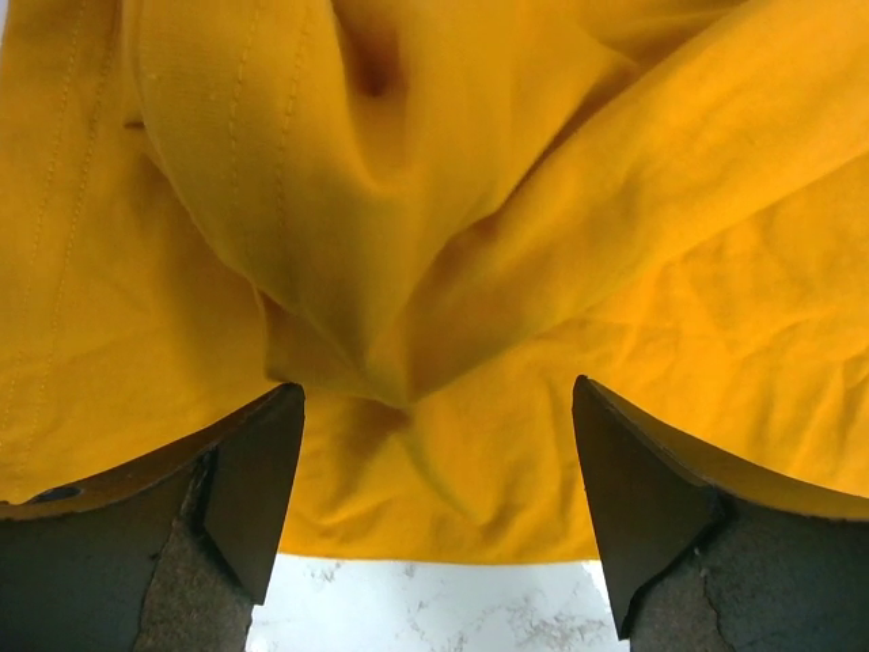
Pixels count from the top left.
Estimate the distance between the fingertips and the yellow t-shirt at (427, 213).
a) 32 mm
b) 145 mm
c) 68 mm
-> c)
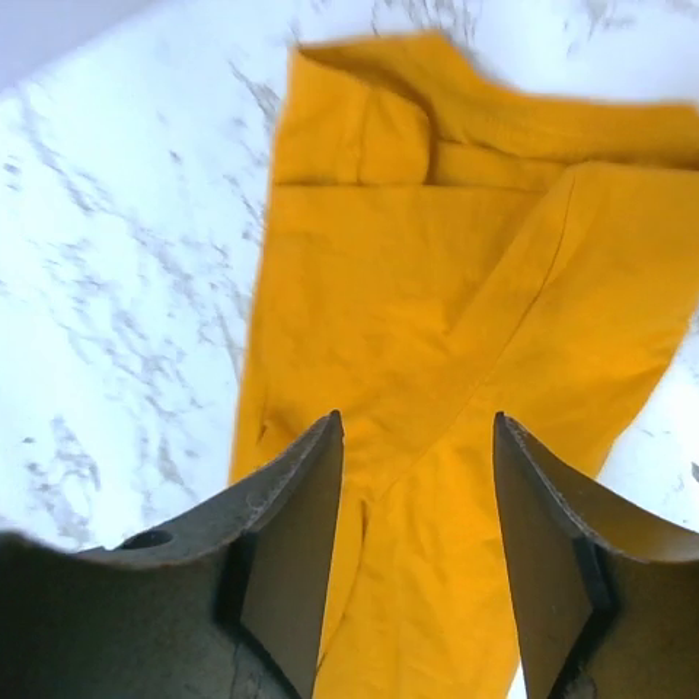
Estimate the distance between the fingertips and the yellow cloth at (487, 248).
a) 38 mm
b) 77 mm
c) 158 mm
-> c)
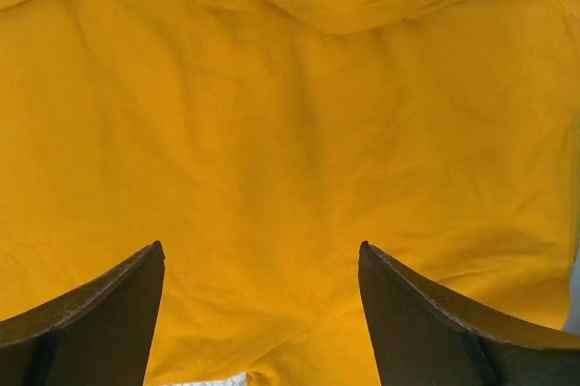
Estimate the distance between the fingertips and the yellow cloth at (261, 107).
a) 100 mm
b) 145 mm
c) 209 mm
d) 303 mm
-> a)
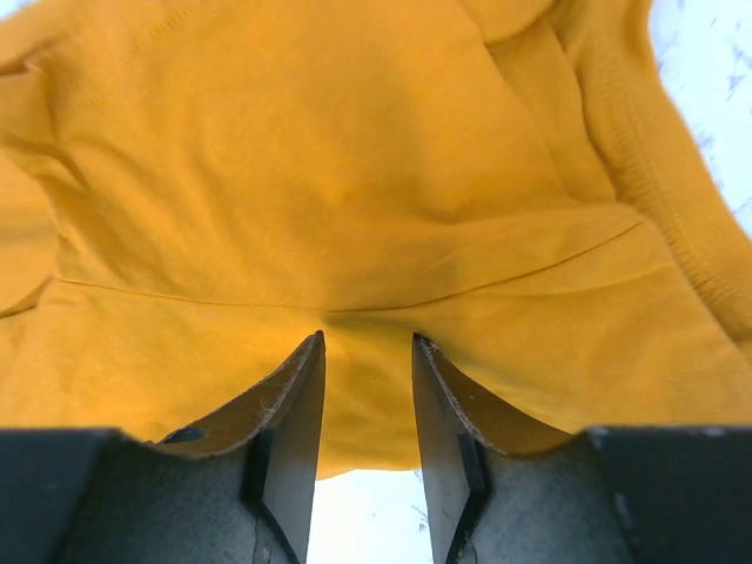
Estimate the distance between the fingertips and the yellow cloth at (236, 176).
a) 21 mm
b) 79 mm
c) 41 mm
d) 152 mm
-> b)
